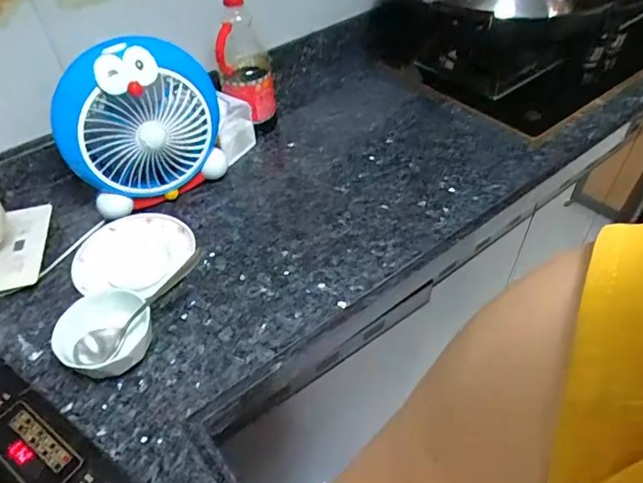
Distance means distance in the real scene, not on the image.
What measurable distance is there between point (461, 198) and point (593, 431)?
0.66 metres

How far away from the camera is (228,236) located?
0.76 m

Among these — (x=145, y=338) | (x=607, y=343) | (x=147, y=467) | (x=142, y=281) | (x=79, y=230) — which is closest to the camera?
(x=607, y=343)

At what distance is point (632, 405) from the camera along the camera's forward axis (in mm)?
154

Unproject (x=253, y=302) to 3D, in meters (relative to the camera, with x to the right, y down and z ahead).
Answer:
(-0.095, 0.086, 0.673)

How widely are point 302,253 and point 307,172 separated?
0.19 metres

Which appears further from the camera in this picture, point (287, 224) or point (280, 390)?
point (287, 224)

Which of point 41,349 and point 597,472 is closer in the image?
point 597,472

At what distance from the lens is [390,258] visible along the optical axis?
713 millimetres

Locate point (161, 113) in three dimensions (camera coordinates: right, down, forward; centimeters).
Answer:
(-24.0, -19.2, 72.4)

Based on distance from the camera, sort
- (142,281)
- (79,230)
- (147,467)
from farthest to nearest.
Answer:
1. (79,230)
2. (142,281)
3. (147,467)

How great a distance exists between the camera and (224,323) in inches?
25.63

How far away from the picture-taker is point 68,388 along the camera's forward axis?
0.59m

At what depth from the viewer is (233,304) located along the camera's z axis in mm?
670

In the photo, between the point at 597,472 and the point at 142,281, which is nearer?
the point at 597,472

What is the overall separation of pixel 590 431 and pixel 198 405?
0.49m

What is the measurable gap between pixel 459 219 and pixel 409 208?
3.16 inches

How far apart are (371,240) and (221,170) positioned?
301mm

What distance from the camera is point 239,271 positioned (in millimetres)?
709

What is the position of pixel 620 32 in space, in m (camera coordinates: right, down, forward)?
(0.634, -0.442, 1.037)

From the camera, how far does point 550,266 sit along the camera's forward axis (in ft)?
0.69

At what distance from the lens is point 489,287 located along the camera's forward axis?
100.9 cm

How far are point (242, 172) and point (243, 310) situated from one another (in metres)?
0.30
